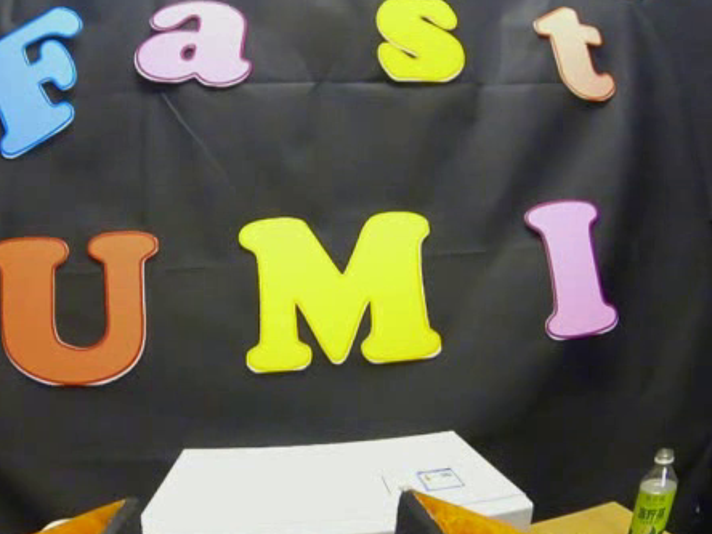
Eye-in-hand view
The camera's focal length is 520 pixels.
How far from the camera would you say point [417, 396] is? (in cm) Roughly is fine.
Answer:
93 cm
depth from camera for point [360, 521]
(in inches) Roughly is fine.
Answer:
18 in
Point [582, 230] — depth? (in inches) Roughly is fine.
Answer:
39 in
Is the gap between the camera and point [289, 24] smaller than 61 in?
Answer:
Yes
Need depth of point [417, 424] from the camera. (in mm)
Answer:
919 mm
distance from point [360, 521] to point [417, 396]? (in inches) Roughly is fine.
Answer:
19 in
